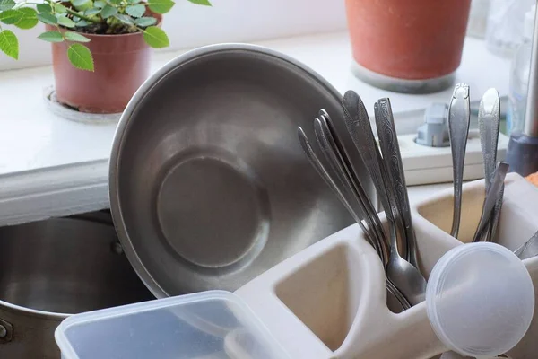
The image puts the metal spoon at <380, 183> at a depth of 4 ft.
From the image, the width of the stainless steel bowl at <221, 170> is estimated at 1 ft.
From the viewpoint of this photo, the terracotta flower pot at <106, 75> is 4 ft away.
